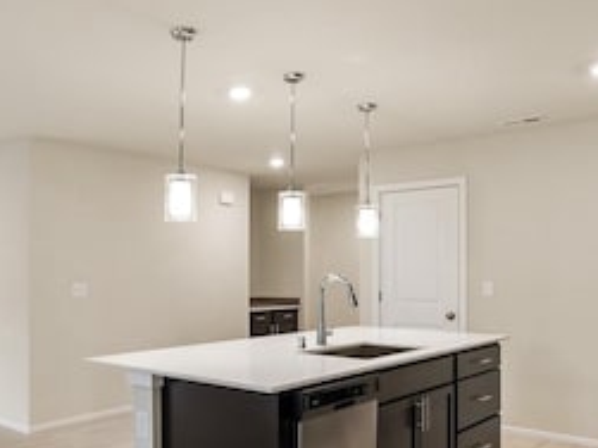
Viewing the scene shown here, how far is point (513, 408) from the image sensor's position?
5601 mm

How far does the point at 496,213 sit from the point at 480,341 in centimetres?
184

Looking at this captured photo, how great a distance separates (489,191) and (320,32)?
298cm

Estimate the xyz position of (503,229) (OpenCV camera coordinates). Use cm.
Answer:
(157, 7, 570)

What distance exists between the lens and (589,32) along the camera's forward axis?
11.5 ft

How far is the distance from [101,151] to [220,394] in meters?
3.76

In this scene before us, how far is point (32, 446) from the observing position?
179 inches

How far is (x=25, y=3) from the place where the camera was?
2658mm

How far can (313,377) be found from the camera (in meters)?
2.57

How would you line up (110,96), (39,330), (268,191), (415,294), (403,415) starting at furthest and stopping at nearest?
(268,191) > (415,294) > (39,330) > (110,96) > (403,415)

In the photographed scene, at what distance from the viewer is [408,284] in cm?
610

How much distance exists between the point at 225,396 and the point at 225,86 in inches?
83.4

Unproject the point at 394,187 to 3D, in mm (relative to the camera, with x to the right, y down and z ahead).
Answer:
(785, -312, 6217)

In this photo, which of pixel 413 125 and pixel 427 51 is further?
pixel 413 125

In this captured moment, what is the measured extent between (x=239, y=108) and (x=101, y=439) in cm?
277

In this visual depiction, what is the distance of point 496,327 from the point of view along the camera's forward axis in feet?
18.7

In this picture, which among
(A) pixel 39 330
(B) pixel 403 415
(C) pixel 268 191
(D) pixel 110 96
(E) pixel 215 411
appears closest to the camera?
(E) pixel 215 411

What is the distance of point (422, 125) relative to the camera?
5366 mm

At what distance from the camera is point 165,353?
3.14 meters

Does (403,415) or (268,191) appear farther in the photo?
(268,191)

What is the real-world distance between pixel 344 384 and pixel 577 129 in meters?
3.53

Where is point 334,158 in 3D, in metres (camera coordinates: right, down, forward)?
(0.28, -0.63, 6.76)

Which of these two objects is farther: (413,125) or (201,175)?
(201,175)
